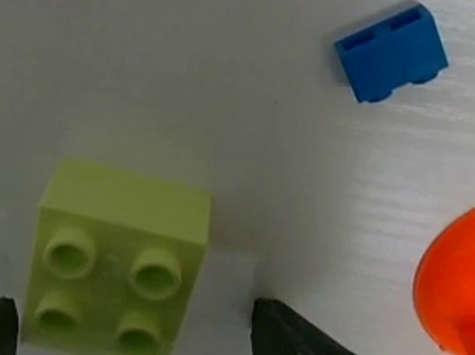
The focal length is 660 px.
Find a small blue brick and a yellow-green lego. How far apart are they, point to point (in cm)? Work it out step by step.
Small blue brick: at (395, 52), depth ≈ 11.0 cm
Yellow-green lego: at (120, 250), depth ≈ 12.3 cm
Offset across the image ≈ 5.8 cm
Depth offset = 12.3 - 11.0 = 1.3 cm
Total distance = √(offset across the image² + depth offset²) = √(5.8² + 1.3²) = 5.9 cm
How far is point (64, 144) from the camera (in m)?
0.13
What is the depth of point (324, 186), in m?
0.13
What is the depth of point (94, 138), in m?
0.13
